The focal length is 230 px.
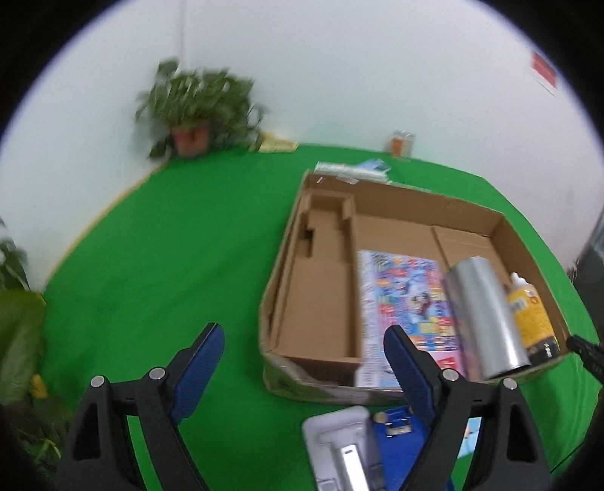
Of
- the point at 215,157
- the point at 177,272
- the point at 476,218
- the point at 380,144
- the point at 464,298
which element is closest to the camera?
the point at 464,298

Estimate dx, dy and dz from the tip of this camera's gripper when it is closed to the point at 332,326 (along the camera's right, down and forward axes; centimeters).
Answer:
(2.8, 2.6, 8.1)

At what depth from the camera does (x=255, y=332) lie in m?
0.261

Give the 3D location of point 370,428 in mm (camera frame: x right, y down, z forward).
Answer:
(62, 153, 166)

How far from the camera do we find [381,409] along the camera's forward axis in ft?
0.639

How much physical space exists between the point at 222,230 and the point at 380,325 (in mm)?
311

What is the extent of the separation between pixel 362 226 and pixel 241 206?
9.58 inches

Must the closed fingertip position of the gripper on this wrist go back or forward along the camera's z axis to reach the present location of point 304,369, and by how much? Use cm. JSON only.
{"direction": "forward", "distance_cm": 5.0}

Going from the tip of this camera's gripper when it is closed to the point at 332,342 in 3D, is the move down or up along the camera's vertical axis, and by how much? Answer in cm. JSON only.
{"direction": "down", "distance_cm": 3.8}

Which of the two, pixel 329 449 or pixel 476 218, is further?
pixel 476 218

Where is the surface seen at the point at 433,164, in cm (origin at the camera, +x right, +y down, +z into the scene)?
(53.2, -39.3, 78.1)

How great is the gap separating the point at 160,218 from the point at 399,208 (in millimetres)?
498

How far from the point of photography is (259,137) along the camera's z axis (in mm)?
775

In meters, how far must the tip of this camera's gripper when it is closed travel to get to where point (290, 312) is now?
0.095

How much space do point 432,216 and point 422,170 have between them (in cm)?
40.1

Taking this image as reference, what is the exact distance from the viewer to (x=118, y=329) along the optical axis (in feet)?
0.785

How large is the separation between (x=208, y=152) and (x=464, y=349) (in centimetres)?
91.1

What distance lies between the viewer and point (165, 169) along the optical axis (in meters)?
0.646

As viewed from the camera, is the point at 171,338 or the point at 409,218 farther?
the point at 409,218

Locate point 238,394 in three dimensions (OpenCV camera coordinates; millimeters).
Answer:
(-67, 138, 207)

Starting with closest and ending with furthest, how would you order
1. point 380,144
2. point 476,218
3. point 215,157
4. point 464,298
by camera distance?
point 464,298 → point 476,218 → point 215,157 → point 380,144

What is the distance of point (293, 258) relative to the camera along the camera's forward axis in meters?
0.261

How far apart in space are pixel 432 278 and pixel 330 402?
0.665 ft

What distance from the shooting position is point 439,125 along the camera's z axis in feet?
2.327

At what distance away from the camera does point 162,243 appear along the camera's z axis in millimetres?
371

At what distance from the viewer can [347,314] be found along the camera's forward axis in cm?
22.0

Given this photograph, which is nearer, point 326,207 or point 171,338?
point 171,338
